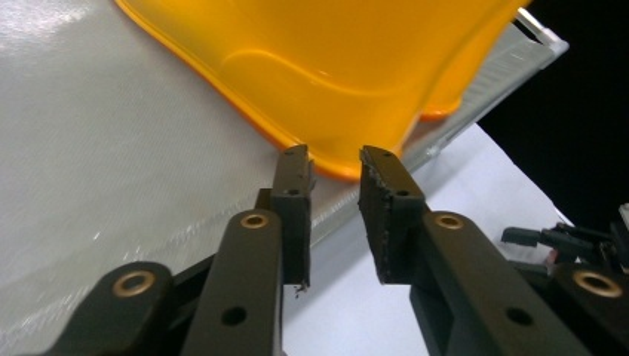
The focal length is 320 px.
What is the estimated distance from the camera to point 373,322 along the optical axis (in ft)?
1.041

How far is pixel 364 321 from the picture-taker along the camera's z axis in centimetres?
31.5

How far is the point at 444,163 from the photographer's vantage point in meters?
0.452

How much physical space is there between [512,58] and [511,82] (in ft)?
0.139

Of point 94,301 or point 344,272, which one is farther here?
point 344,272

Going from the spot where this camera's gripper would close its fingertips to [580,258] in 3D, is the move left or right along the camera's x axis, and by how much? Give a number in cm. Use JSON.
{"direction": "right", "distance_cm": 30.5}

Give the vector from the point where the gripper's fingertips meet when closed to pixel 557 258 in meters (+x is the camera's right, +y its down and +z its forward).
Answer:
(0.295, 0.104, 0.287)

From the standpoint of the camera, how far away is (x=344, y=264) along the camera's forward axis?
335mm

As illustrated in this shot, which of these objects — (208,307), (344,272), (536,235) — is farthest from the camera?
(536,235)

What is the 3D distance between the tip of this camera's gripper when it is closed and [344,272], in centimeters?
24.7

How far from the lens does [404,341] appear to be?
1.047ft

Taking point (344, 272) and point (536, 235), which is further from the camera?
point (536, 235)

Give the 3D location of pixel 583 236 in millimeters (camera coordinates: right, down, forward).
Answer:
(316, 69, 376)

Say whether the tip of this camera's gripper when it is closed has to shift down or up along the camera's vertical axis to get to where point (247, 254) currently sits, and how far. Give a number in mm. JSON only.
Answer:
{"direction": "down", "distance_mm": 20}

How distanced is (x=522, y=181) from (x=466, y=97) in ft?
1.165

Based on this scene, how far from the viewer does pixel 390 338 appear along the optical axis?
1.036 feet

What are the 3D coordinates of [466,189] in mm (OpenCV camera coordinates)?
(210, 15, 445)

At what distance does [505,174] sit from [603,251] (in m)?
0.164

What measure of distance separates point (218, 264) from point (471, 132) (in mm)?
524

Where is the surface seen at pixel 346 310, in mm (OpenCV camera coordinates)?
(31, 130, 314)

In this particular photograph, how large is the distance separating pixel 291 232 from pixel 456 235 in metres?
0.039

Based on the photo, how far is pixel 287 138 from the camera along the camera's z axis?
17.5 cm

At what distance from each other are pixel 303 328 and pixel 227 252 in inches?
10.26

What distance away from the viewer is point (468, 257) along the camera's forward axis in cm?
6.5

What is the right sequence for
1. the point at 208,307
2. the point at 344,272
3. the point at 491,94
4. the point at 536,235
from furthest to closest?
the point at 536,235 > the point at 344,272 > the point at 491,94 > the point at 208,307

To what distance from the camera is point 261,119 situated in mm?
180

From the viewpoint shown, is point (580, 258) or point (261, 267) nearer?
point (261, 267)
